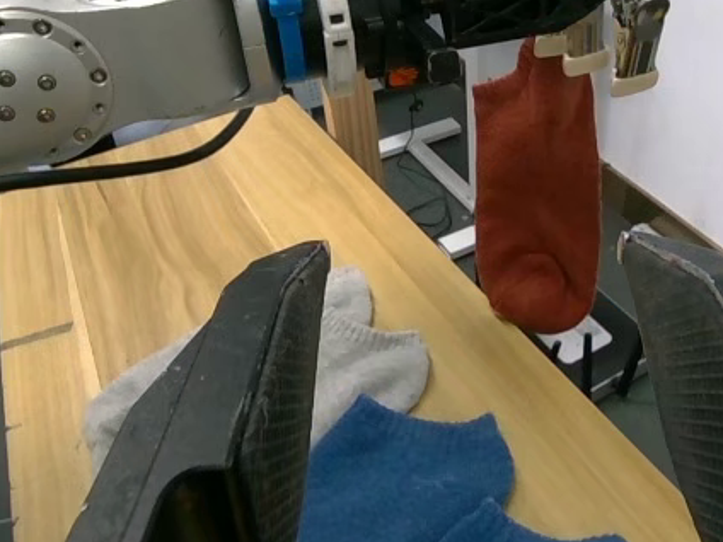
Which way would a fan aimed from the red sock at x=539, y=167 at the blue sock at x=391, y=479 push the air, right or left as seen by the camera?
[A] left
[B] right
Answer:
A
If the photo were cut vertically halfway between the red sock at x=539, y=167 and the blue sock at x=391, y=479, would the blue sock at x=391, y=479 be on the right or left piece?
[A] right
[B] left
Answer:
B
